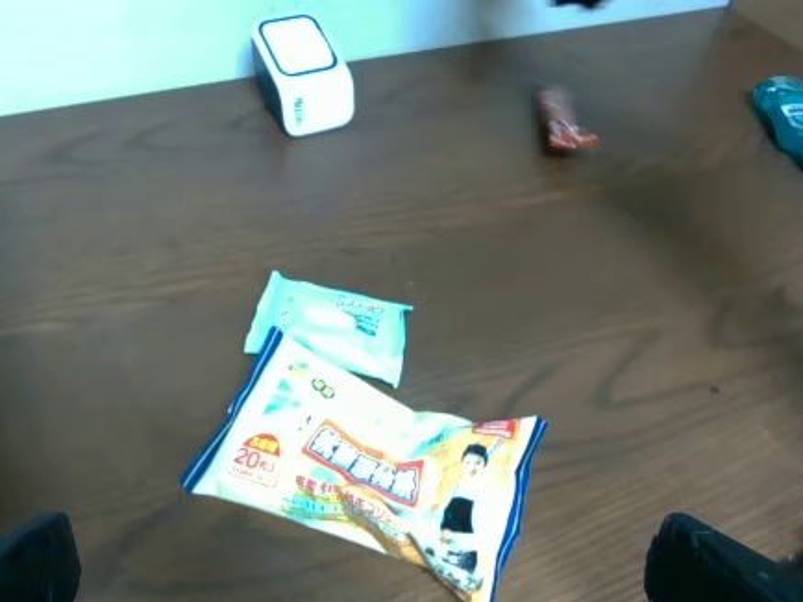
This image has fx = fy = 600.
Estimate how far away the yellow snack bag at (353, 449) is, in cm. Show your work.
Actual span ≈ 21.8 cm
Endpoints: (238, 398), (519, 522)
Apparent span = √((519 − 238)² + (522 − 398)²) = 307 px
Depth = focal length × actual span / apparent span = 600 × 21.8 / 307 = 42.6 cm
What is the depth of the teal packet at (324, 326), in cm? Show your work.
Actual span ≈ 12.9 cm
Endpoints: (255, 310), (403, 344)
Apparent span = √((403 − 255)² + (344 − 310)²) = 152 px
Depth = focal length × actual span / apparent span = 600 × 12.9 / 152 = 50.9 cm
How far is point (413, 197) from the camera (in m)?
0.630
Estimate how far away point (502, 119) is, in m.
0.736
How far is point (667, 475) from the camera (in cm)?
44.7
